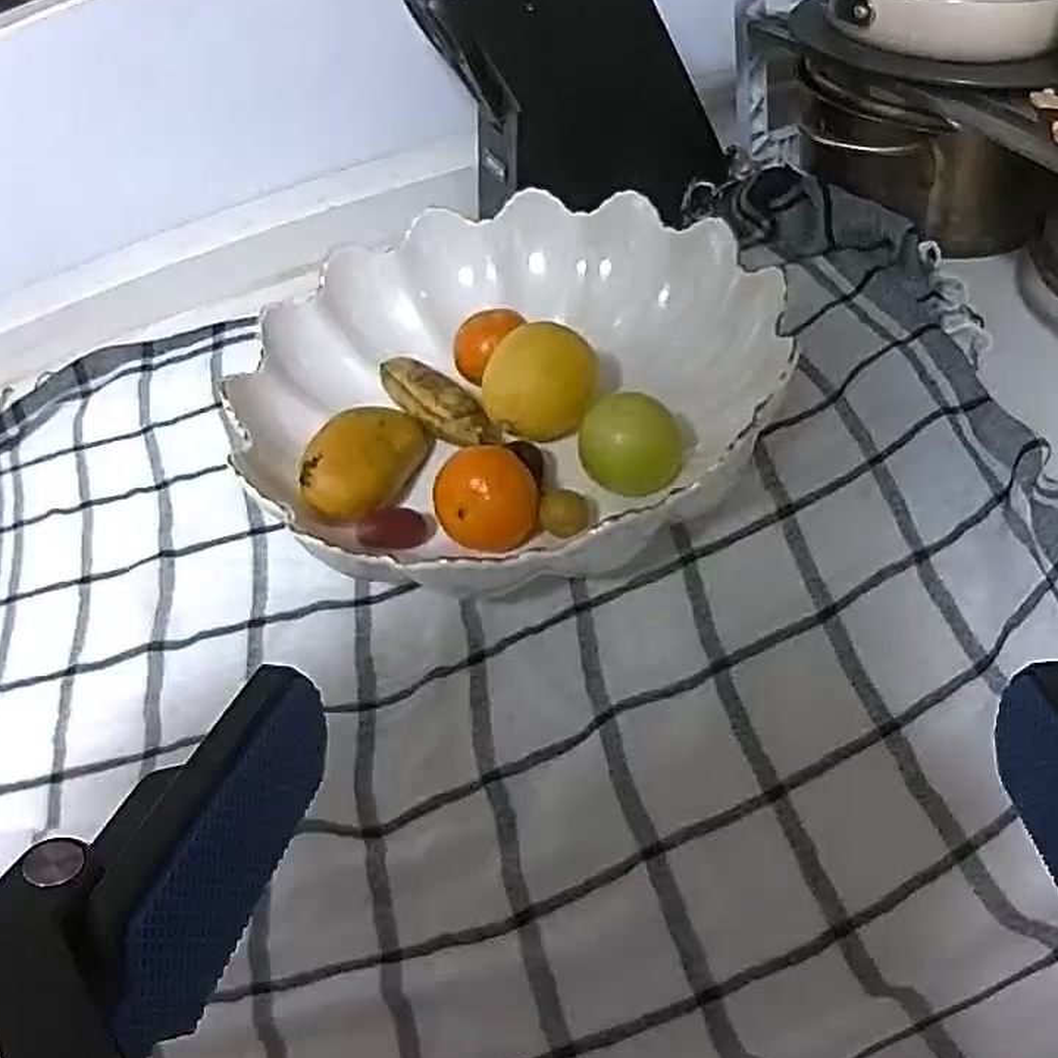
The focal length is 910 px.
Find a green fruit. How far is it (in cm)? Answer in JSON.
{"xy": [629, 444], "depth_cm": 40.9}
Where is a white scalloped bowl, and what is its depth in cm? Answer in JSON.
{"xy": [722, 304], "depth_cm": 48.3}
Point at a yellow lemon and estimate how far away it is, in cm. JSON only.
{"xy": [541, 381], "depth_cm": 43.5}
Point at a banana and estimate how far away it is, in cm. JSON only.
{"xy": [435, 400], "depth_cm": 45.3}
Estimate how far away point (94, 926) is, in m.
0.061
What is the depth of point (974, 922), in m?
0.271
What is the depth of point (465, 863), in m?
0.304
